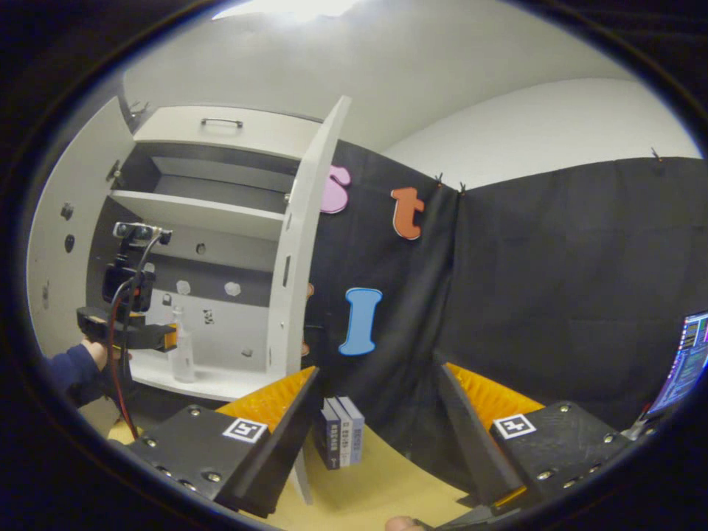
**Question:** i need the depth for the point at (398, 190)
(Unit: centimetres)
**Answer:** approx. 99.4 centimetres

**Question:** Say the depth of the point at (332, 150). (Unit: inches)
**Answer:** approx. 9.9 inches

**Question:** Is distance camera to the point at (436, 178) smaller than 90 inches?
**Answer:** yep

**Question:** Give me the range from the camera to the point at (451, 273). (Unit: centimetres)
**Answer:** approx. 101.7 centimetres

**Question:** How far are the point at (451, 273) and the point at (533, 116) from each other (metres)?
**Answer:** approx. 1.233 metres

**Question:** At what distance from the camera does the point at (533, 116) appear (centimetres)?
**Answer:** approx. 81.5 centimetres

